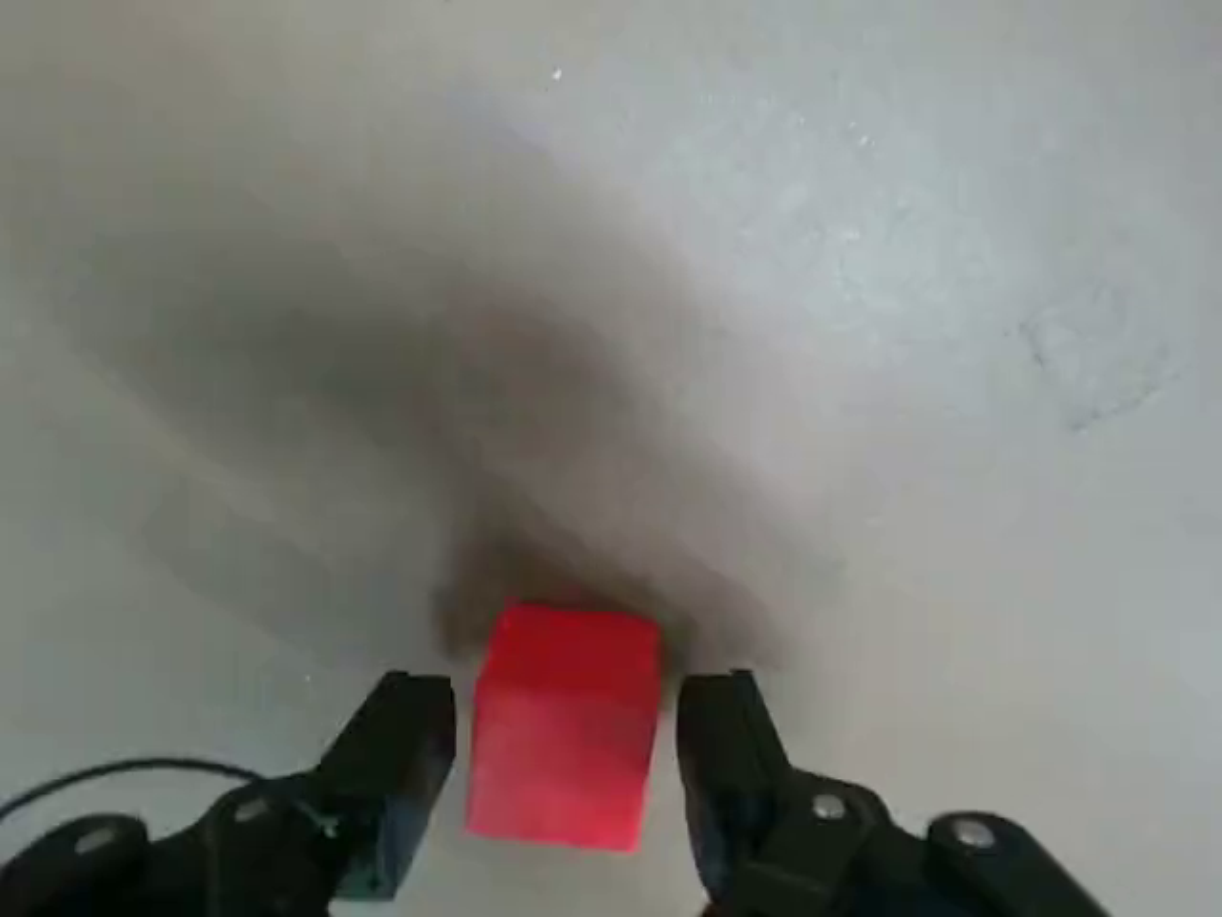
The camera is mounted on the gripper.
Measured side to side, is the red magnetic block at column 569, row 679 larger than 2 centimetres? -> Yep.
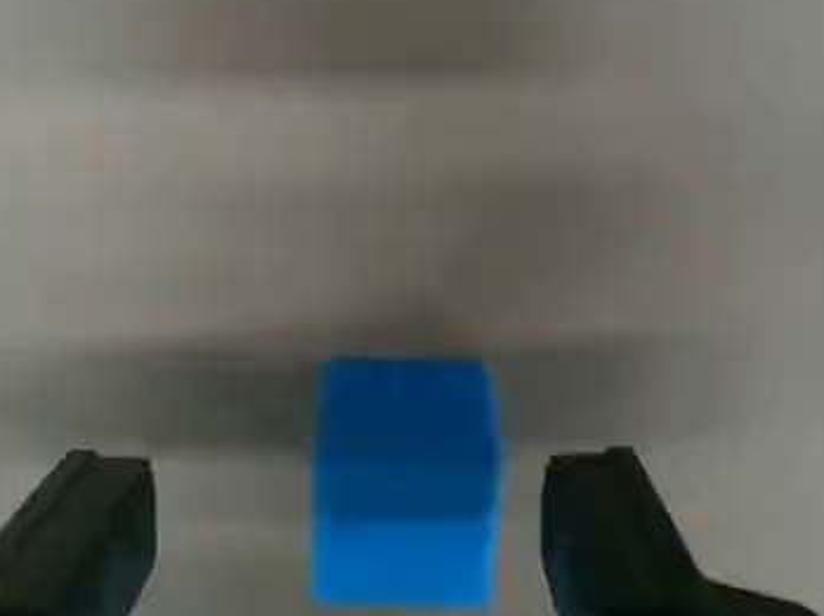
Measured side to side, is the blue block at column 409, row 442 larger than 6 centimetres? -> Nope.
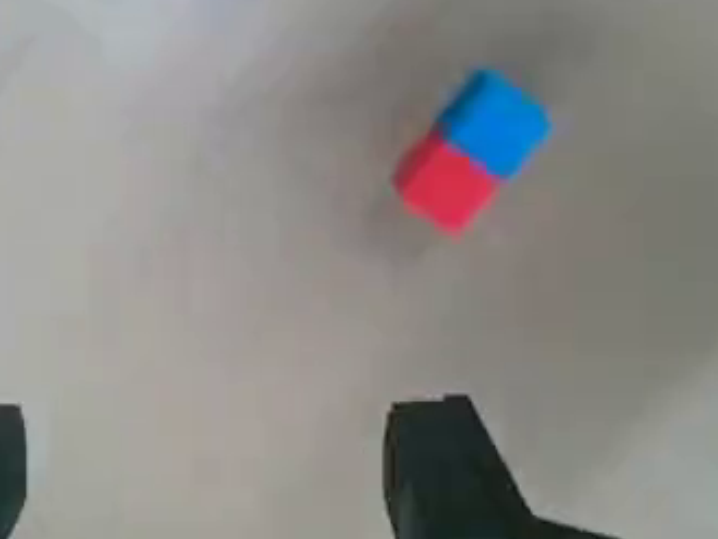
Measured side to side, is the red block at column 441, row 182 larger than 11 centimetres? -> Nope.
